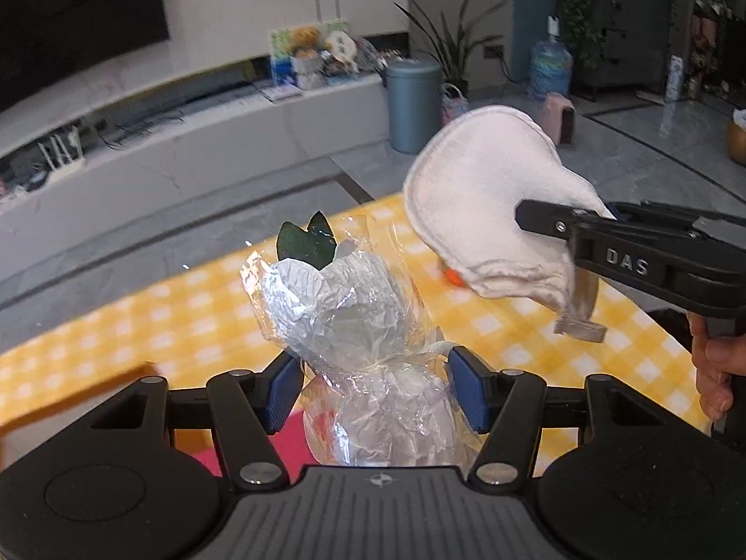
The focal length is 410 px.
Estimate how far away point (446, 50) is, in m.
1.895
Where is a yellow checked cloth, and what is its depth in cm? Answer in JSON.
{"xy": [190, 324], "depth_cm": 47.2}
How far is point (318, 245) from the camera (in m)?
0.163
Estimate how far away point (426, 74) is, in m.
1.561
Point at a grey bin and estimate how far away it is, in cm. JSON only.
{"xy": [412, 82], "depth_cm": 157.7}
